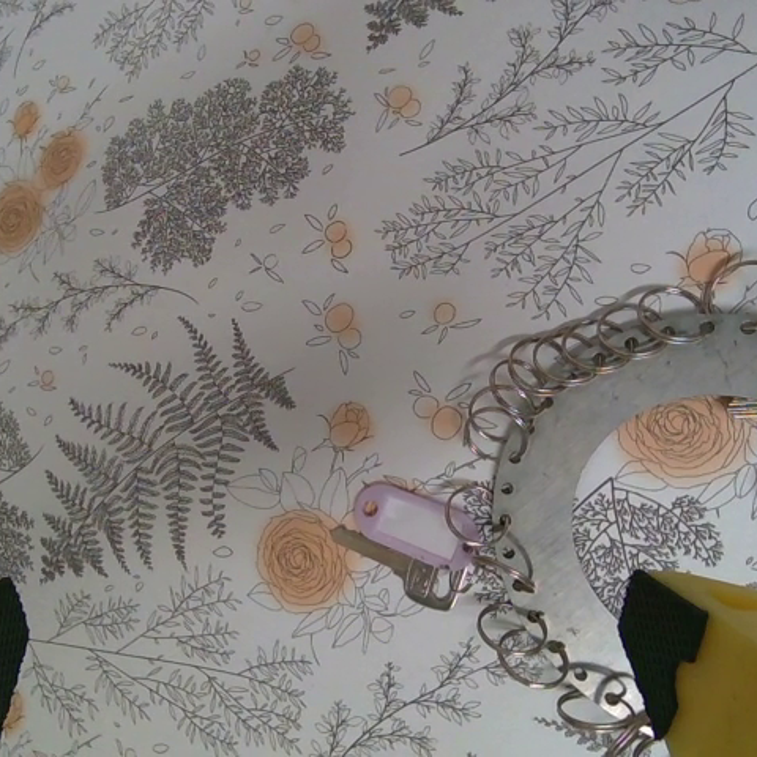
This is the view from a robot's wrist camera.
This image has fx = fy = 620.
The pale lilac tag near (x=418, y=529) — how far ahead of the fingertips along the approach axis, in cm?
11 cm.
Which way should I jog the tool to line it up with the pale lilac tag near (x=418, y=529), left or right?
Right.
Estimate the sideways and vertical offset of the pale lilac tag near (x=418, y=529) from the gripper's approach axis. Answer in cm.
4 cm right, 8 cm down.
